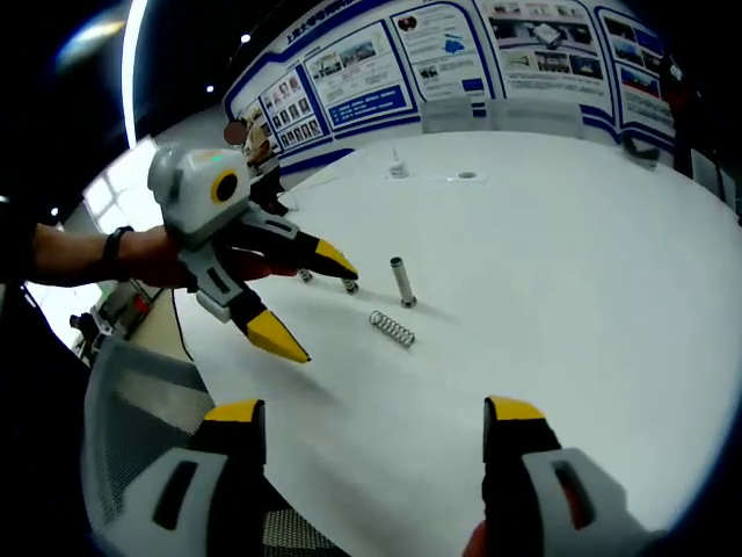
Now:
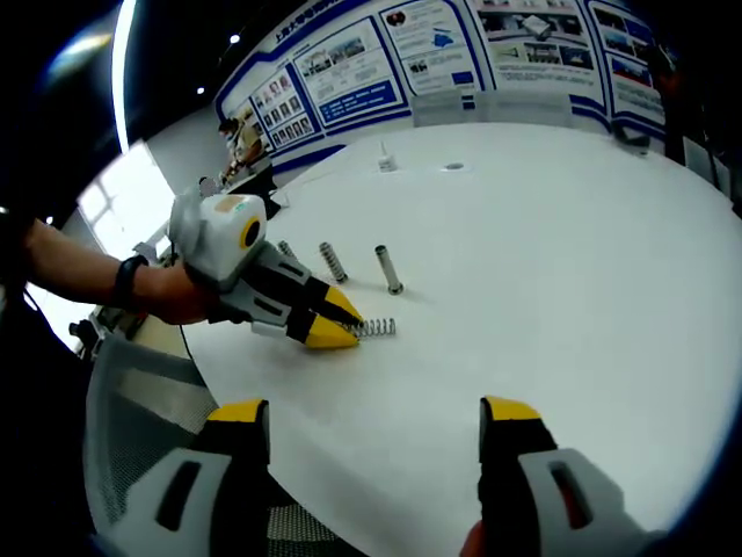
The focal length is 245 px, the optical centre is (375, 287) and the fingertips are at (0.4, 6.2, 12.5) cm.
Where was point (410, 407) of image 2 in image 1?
[421, 418]
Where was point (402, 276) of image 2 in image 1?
[415, 289]
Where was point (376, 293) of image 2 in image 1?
[389, 305]
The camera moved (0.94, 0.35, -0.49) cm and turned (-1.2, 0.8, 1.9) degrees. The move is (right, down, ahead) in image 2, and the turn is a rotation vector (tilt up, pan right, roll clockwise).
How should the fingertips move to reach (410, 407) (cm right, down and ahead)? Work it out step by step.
Same point in image 1: (421, 418)
Lens distortion: too large to triangulate
Estimated depth ~ 17.2 cm
Right of the camera ~ 2.8 cm
Down from the camera ~ 9.4 cm
From the fingertips = (right, down, depth) - fingertips = (2.8, 9.4, 17.2) - (0.4, 6.2, 12.5) = (2.4, 3.2, 4.7) cm
If I closed now, would that point be between the fingertips? no
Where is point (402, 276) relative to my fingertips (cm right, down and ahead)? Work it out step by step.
Same point in image 1: (415, 289)
Lens distortion: small
Without the rotation = (415, 289) rotated by (1.2, -0.8, -1.9) degrees = (411, 283)
Disparity in x = 411 - 402 = 9 px, too small to triangulate
Estimated depth ~ 28.1 cm
Right of the camera = (x - centre x) * depth / focal length = (402 - 375) * 28.1 / 245 = 3.1 cm
Down from the camera = (y - centre y) * depth / focal length = (276 - 287) * 28.1 / 245 = -1.3 cm
From the fingertips = (right, down, depth) - fingertips = (3.1, -1.3, 28.1) - (0.4, 6.2, 12.5) = (2.7, -7.5, 15.6) cm
If I closed now, would that point be between the fingertips? no
